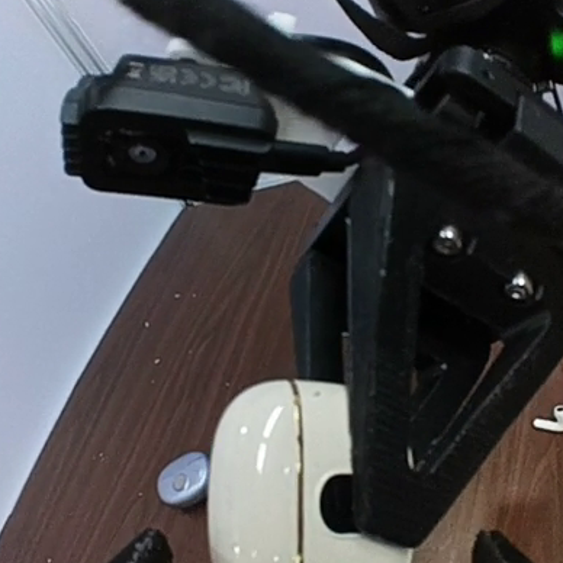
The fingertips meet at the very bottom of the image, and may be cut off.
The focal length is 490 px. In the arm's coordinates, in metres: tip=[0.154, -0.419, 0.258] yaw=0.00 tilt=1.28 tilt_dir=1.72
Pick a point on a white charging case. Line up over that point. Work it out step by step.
White charging case: at (290, 501)
Spot straight below the gripper: (321, 559)
Offset right in the image ≈ 0.001 m
Offset up in the image ≈ 0.007 m
Image right, in the arm's axes = (cos(yaw), sin(yaw)) = (cos(0.00), sin(0.00)) = (1.000, 0.000)
Image up, in the arm's axes = (-sin(yaw), cos(yaw)) = (0.000, 1.000)
Move = offset right · image right + offset up · image up = 0.001 · (1.000, 0.000) + 0.007 · (0.000, 1.000) = (0.001, 0.007) m
Goal = tip + move = (0.154, -0.419) + (0.001, 0.007) = (0.155, -0.412) m
Length of the move = √(0.001² + 0.007²) = 0.007 m
Lined up before moving (within 0.02 m)? 0.007 < 0.02, so yes
